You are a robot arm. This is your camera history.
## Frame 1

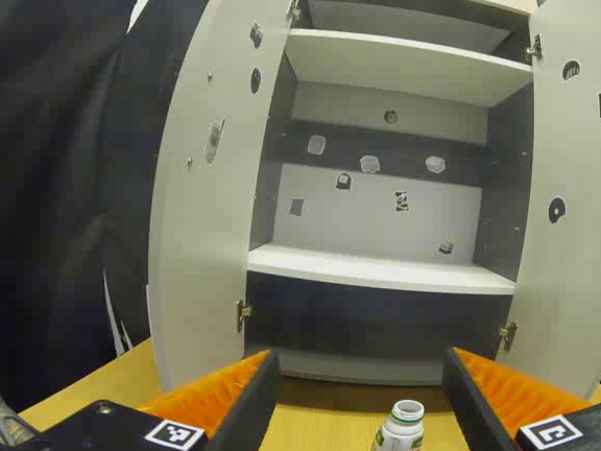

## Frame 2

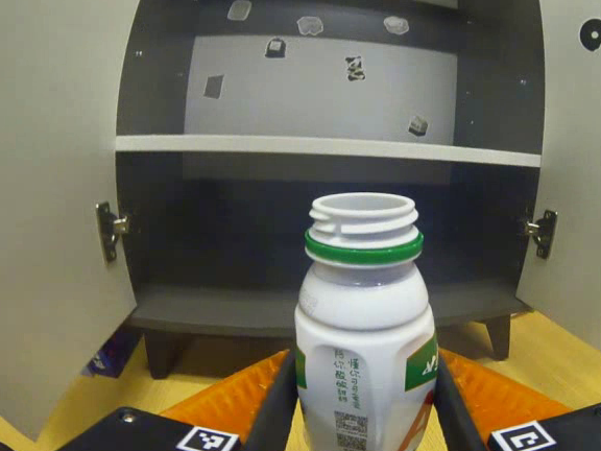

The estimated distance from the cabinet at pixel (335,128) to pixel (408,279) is 49.5 centimetres.
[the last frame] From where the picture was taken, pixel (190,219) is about 56.4 centimetres away.
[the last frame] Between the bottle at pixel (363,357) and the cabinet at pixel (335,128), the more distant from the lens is the cabinet.
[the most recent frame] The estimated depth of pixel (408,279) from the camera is 9.3 centimetres.
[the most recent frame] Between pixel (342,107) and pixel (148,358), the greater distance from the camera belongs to pixel (342,107).
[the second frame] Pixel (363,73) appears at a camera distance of 51.1 centimetres.
